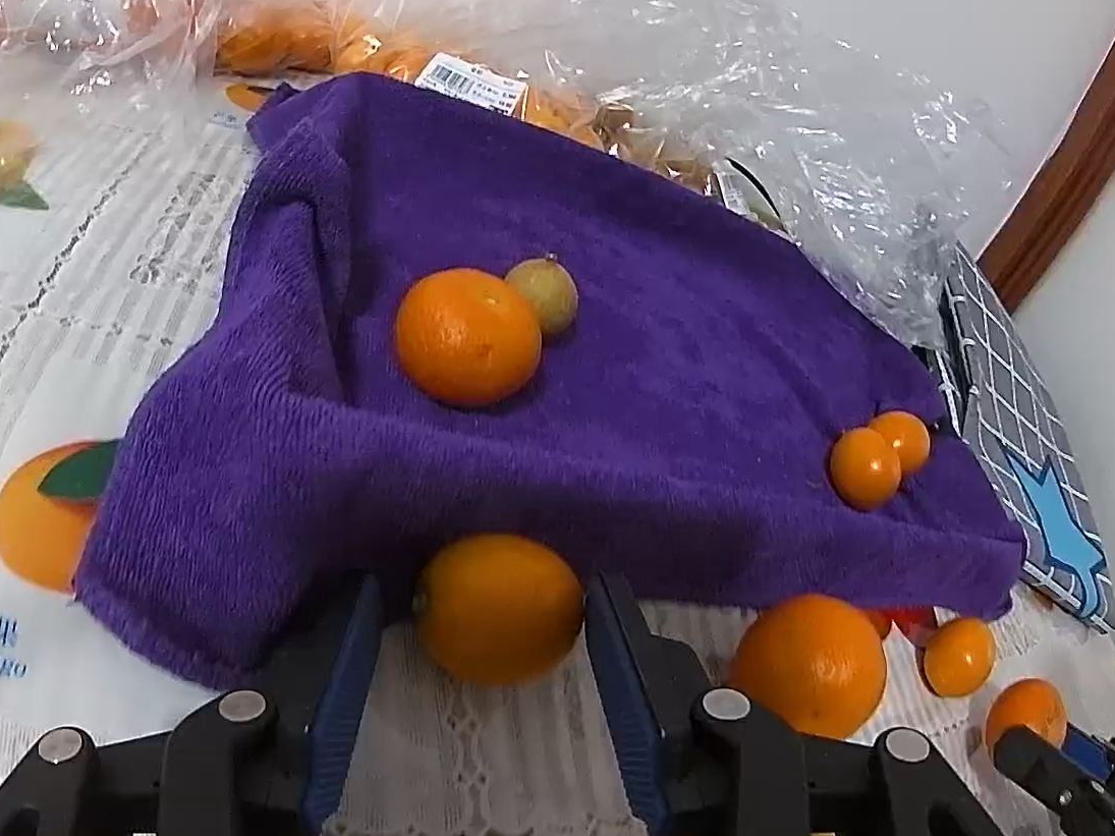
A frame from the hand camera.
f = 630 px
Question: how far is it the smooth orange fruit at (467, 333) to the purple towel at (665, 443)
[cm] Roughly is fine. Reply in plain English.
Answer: I get 8 cm.

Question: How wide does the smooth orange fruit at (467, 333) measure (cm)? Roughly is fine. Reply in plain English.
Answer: Around 4 cm across.

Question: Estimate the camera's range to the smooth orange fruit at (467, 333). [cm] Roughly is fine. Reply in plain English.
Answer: Roughly 16 cm.

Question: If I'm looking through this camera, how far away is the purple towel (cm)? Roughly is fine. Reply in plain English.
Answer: Somewhere near 21 cm.

